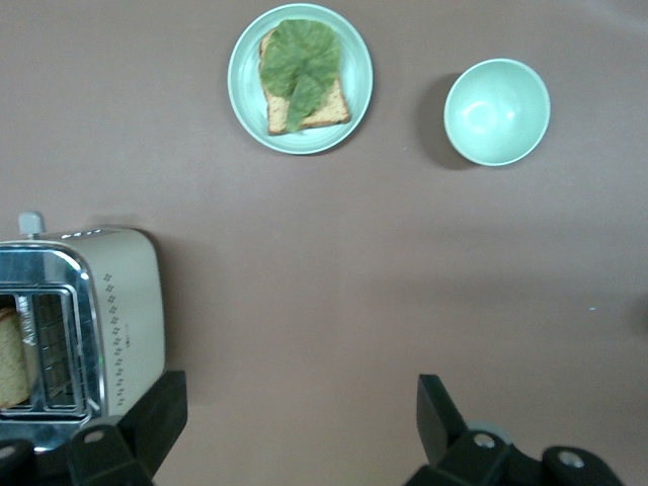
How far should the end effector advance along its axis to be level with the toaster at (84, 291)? The fingertips would come level with the toaster at (84, 291) after a forward move of 10.4 in.
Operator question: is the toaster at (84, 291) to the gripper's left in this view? yep
